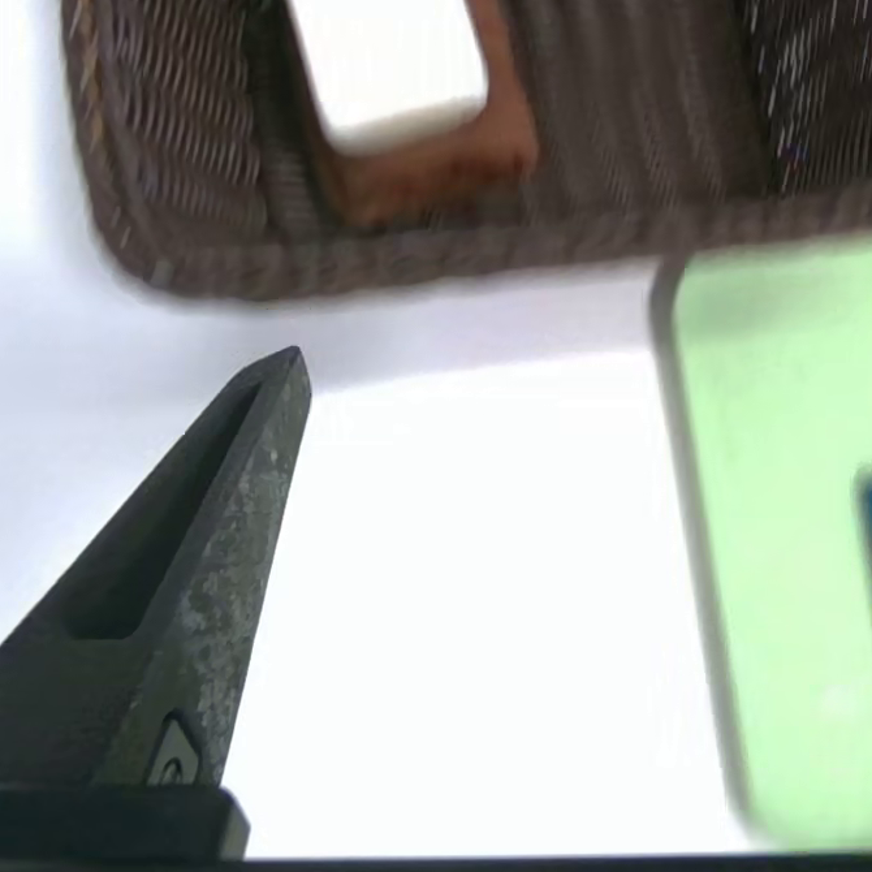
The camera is 36.5 centimetres above the table.
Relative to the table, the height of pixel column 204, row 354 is 0.0 centimetres.
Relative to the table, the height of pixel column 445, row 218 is 1.6 centimetres.
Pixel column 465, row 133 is 6.9 centimetres above the table.
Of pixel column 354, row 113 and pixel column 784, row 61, pixel column 354, row 113 is higher.
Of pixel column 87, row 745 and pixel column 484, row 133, pixel column 87, row 745 is higher.
